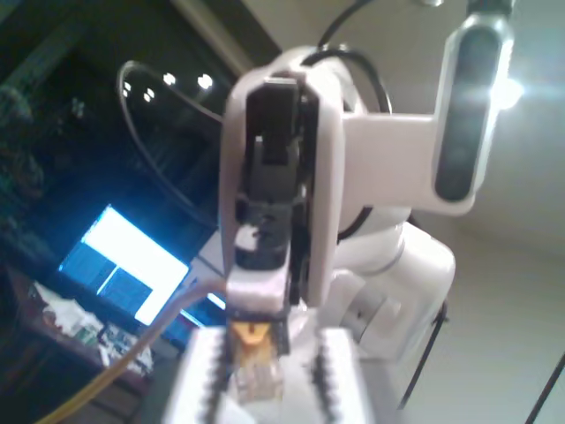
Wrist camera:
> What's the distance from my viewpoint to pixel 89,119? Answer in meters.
In this image, the depth of pixel 89,119 is roughly 2.90 m.
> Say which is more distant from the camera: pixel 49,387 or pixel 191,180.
In this photo, of pixel 49,387 and pixel 191,180, the more distant one is pixel 191,180.
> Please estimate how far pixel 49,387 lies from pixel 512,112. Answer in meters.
Measured point to point, pixel 49,387 and pixel 512,112 are 2.28 m apart.
